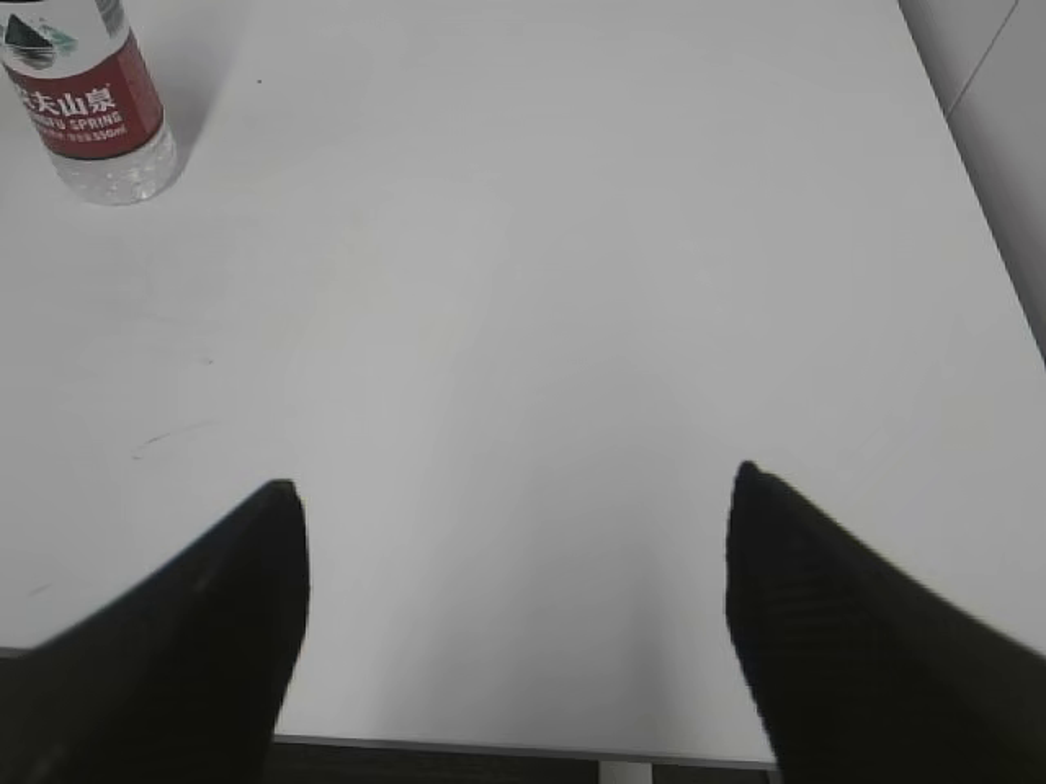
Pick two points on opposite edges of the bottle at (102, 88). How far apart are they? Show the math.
Physical size ≈ 6.2 cm
Opposite edges: (30, 117), (147, 70)
Size in the image = √((147 - 30)² + (117 - 70)²) = 126 px
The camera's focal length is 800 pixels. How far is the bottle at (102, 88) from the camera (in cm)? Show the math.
Distance from the camera = focal length · physical size / size in the image = 800 · 6.2 / 126 = 39.4 cm
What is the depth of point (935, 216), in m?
0.470
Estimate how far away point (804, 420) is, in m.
0.382
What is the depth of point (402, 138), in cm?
47.6
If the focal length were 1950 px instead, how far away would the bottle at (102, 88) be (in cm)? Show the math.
Distance from the camera = focal length · physical size / size in the image = 1950 · 6.2 / 126 = 96.0 cm
